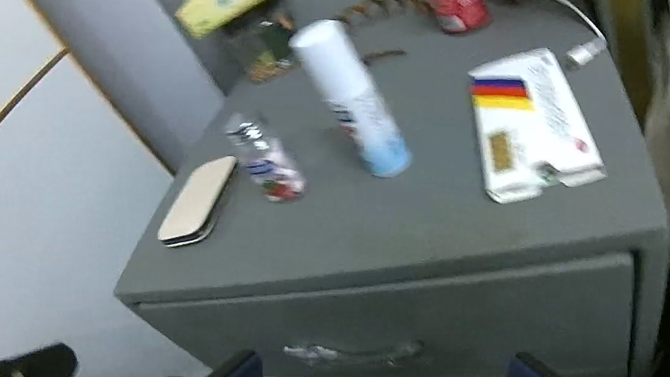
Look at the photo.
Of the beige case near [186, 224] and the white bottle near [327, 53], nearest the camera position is the white bottle.
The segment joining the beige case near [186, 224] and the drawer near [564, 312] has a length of 13.4 inches.
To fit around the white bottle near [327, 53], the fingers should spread 1.4 inches.
